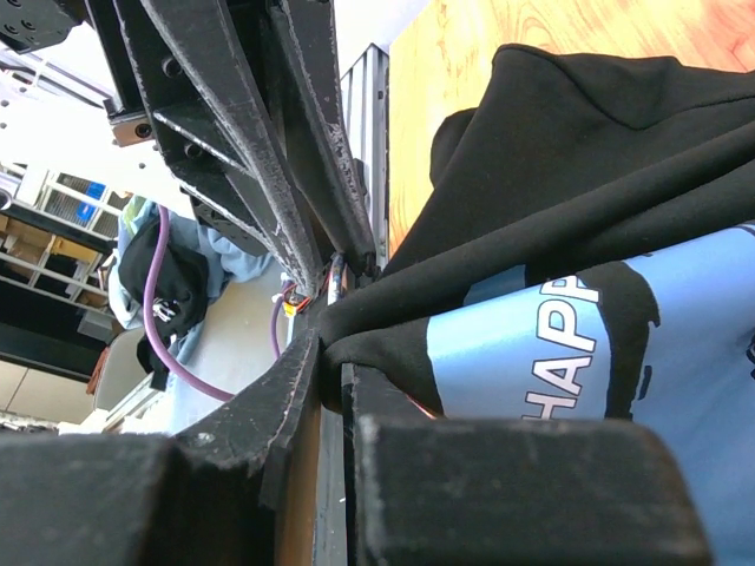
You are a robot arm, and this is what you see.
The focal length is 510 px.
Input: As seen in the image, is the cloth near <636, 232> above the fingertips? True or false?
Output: True.
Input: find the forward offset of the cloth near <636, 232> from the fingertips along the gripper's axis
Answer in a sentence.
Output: The axial distance from the jaws to the cloth near <636, 232> is 2.4 centimeters.
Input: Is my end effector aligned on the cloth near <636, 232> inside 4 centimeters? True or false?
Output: False
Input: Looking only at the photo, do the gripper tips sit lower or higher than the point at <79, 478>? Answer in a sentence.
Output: In the photo, the gripper tips appear higher than the point at <79, 478>.
